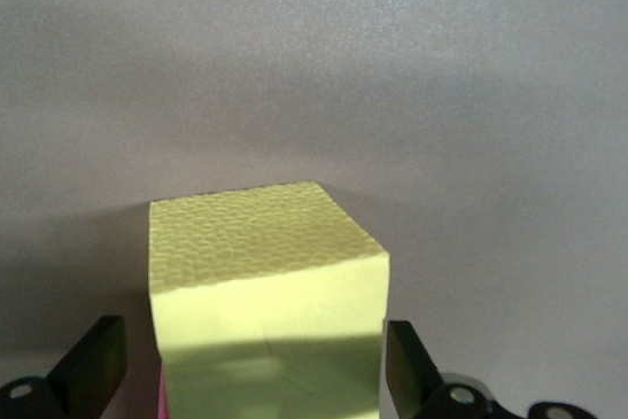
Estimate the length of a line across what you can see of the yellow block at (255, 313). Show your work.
Physical size: about 5.6 cm
Edges: (153, 313), (384, 313)
Apparent size = 384 - 153 = 231 px
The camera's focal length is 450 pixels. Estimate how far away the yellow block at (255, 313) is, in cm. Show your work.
Depth = focal length * physical size / apparent size = 450 * 5.6 / 231 = 10.9 cm
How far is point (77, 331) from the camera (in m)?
0.158
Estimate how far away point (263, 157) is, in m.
0.156
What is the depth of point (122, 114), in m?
0.139
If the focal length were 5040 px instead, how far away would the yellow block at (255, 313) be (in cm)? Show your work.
Depth = focal length * physical size / apparent size = 5040 * 5.6 / 231 = 122.2 cm
